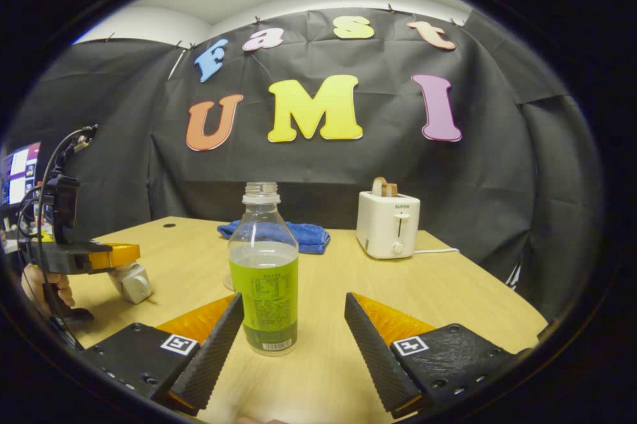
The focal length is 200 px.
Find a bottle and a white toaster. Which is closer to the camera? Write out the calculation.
Bottle: at (263, 247), depth: about 15.3 cm
White toaster: at (387, 212), depth: about 41.9 cm
Compare the depths: 15.3 < 41.9
Closer: bottle
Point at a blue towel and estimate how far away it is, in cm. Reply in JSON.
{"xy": [311, 236], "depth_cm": 55.0}
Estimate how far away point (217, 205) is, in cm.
86.4
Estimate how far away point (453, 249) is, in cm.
43.2
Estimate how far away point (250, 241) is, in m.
0.154
